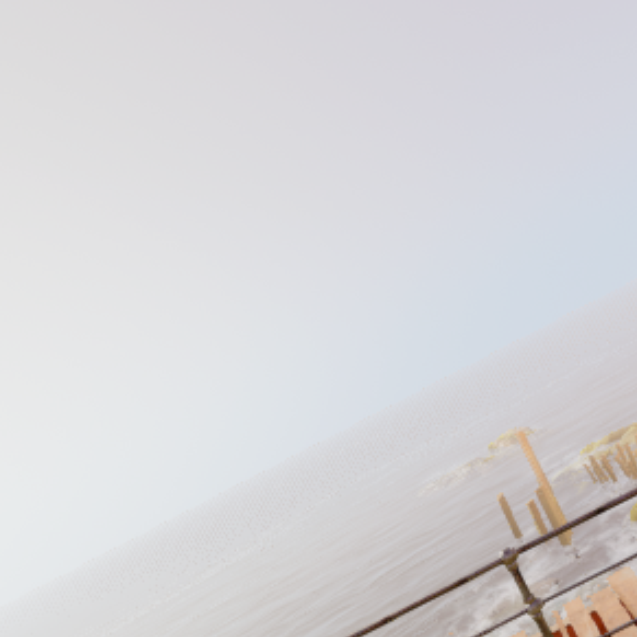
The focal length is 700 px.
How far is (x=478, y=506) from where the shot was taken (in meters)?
49.4

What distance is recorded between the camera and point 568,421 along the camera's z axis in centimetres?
6544

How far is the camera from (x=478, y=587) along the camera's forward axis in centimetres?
3193

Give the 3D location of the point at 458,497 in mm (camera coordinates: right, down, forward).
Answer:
(12016, 15213, 56837)

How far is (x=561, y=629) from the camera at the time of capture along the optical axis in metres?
4.84

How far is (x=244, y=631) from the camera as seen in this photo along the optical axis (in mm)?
50749

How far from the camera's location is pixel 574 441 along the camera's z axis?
5410cm

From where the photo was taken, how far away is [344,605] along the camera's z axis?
139 ft

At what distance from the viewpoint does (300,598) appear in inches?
2018

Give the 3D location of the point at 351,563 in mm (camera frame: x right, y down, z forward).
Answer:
(2906, 19242, 53970)

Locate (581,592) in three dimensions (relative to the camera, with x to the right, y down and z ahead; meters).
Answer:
(9.30, 9.72, 22.88)

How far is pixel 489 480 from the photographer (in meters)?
57.2
